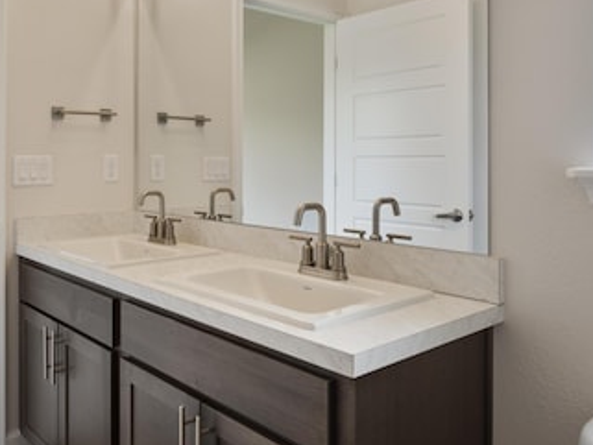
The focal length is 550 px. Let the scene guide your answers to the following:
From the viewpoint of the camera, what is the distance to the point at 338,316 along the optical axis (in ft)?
4.05

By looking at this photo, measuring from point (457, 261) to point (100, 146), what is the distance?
1.54m

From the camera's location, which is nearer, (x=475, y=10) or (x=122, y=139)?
(x=475, y=10)

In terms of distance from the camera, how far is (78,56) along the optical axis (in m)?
2.19

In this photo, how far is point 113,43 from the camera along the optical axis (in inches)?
91.1

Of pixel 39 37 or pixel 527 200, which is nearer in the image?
pixel 527 200

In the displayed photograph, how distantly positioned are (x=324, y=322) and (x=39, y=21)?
1.71 meters

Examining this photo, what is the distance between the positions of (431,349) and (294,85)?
99 centimetres

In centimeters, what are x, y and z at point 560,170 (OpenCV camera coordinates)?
(56, -12, 136)

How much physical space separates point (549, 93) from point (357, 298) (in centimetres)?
64

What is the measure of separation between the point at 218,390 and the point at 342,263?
0.51 m

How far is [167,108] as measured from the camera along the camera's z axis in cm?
231

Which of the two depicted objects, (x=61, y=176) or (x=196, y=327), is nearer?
(x=196, y=327)

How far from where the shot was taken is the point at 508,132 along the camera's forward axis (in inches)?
55.9

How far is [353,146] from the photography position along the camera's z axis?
1730 millimetres

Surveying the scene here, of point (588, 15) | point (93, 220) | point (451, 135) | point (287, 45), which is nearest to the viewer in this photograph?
point (588, 15)

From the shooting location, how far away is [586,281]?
1351mm

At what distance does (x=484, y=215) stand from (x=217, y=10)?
1.26m

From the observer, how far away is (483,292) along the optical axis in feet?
4.83

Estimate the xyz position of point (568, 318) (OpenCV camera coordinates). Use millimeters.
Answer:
(566, 198, 1381)

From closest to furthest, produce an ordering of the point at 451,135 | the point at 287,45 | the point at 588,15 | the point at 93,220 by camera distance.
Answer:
the point at 588,15
the point at 451,135
the point at 287,45
the point at 93,220

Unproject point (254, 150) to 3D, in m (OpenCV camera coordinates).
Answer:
(-0.16, -0.27, 2.04)

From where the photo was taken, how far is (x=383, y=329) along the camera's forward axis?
1216 millimetres
